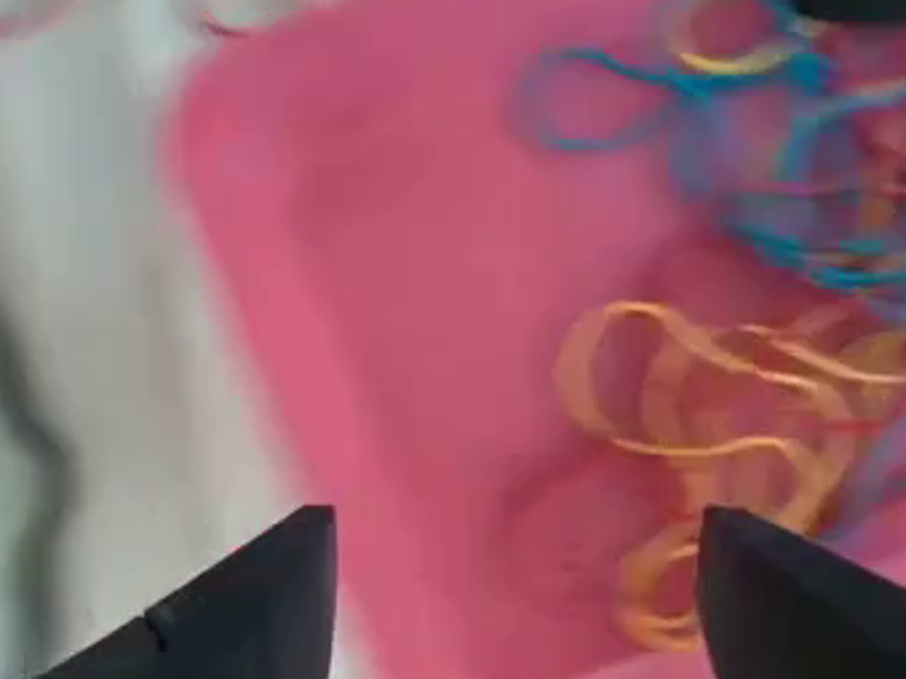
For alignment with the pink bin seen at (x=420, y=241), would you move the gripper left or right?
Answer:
Left for the pink bin seen at (x=420, y=241).
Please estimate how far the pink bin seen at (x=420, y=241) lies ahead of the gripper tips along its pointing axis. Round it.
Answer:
15 cm forward.
